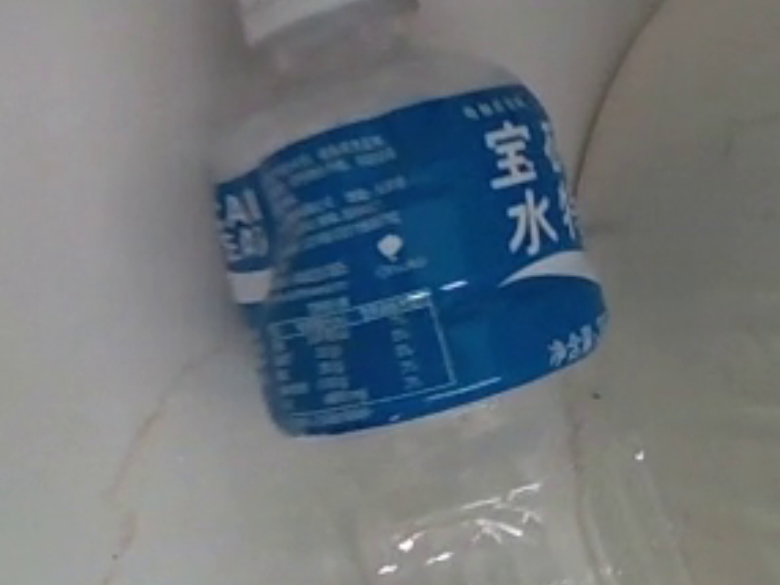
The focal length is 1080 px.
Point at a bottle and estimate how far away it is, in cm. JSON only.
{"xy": [409, 389], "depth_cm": 16.3}
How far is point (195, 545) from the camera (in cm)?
20.6
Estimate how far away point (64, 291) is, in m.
0.199
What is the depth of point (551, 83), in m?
0.249
